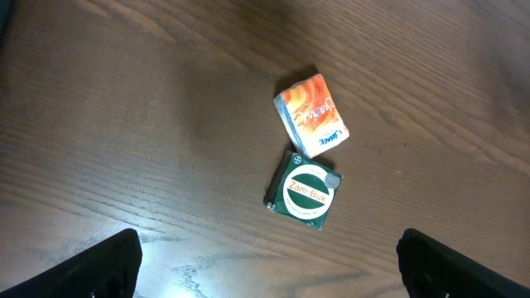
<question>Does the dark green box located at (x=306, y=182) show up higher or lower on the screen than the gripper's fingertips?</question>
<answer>higher</answer>
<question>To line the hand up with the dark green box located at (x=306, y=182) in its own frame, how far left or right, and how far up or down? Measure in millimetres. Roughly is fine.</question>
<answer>right: 41, then down: 78</answer>
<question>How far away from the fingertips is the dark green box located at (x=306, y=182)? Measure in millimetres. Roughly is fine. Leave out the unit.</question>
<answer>183</answer>
